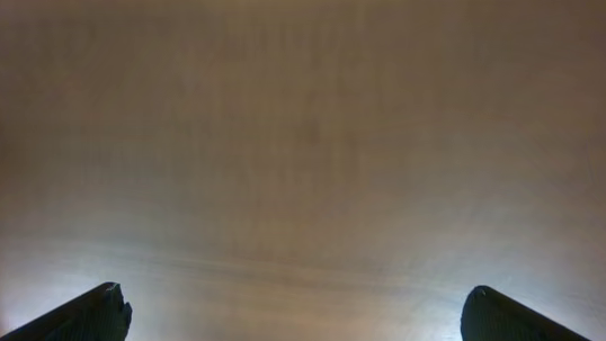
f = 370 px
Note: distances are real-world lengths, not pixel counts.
Can you measure point (495, 100) to point (341, 215)? Roughly is fine. 16 cm
Check whether the distance from the camera to point (259, 162) is below 20 cm. Write 1 for yes and 0 for no. 0
Check which of point (495, 100) and point (196, 326) is farther from the camera. point (196, 326)
